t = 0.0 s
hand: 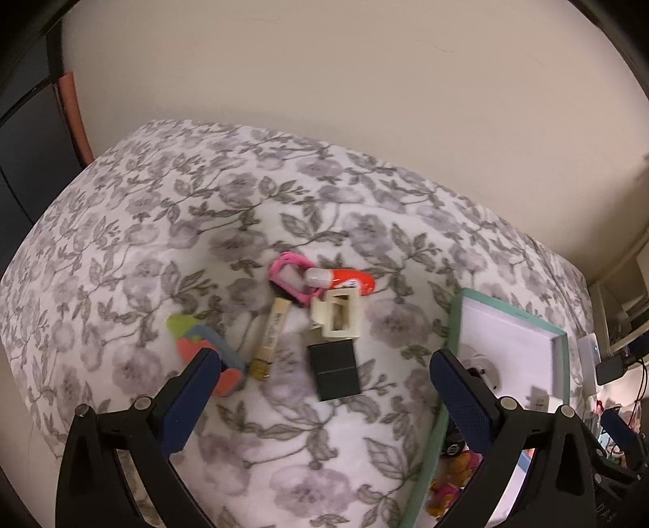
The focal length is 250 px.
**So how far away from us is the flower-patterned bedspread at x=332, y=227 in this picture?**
approximately 0.323 metres

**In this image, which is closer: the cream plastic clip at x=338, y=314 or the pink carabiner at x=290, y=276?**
the cream plastic clip

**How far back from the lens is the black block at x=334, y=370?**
approximately 0.204 metres

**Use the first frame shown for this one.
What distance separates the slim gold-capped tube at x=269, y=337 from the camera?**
approximately 0.220 metres

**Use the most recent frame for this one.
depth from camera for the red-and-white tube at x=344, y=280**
approximately 0.250 metres

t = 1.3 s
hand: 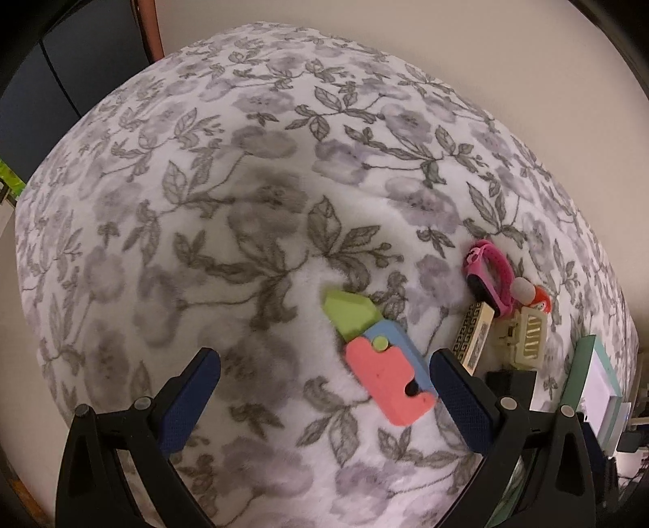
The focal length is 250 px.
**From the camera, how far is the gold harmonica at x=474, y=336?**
approximately 0.154 metres

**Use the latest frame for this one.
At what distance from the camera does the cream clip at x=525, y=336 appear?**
approximately 0.155 metres

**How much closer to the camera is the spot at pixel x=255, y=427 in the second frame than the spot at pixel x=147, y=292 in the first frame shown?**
0.102 metres

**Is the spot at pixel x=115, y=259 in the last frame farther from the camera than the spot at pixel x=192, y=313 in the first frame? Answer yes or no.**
no

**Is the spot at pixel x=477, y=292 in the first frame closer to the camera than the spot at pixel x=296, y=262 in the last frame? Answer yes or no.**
no

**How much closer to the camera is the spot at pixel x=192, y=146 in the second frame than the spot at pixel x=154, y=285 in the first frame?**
0.048 metres

